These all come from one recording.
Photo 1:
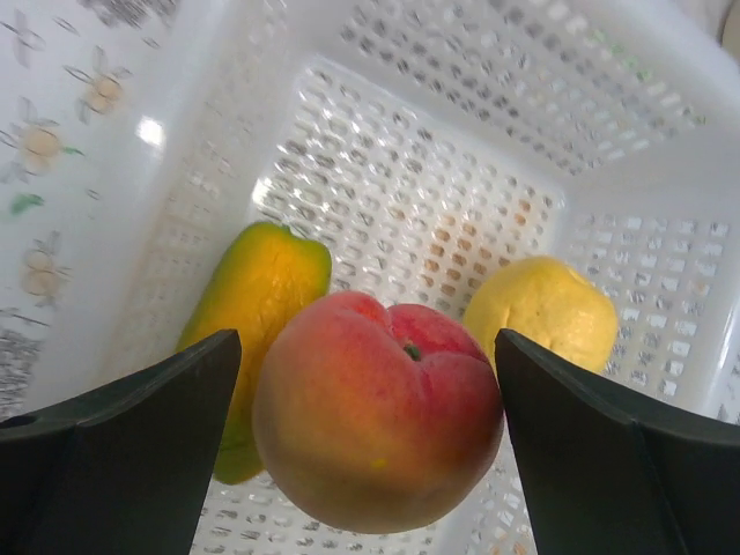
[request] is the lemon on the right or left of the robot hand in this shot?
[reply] right
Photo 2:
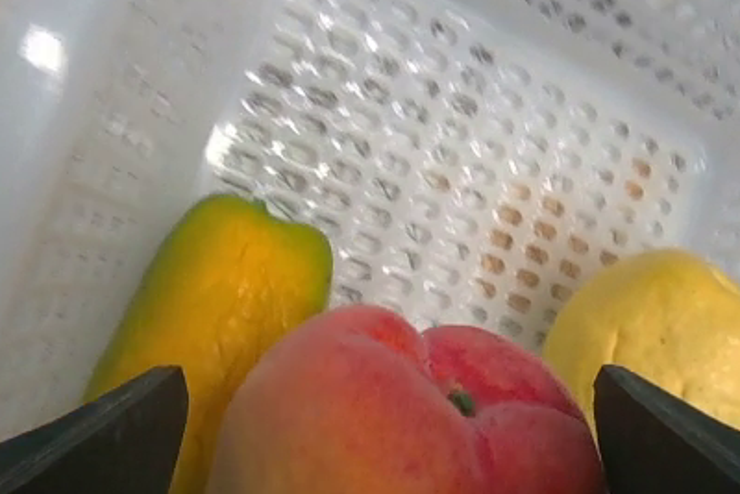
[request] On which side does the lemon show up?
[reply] right
